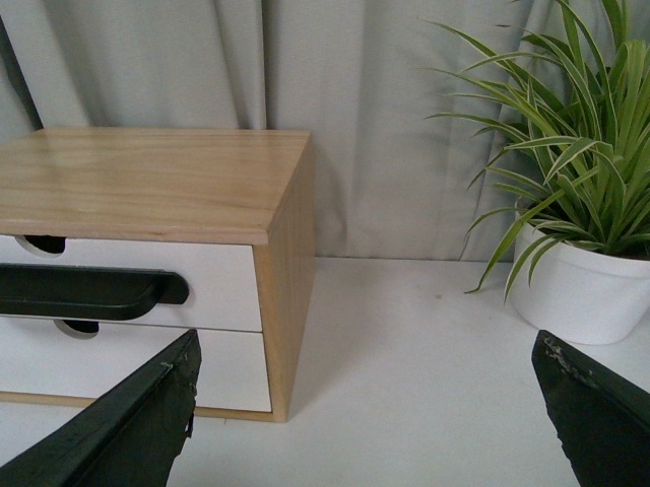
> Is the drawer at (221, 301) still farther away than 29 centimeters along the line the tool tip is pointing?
No
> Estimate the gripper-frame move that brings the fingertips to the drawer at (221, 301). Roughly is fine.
Left by 3 inches, down by 5 inches, forward by 7 inches
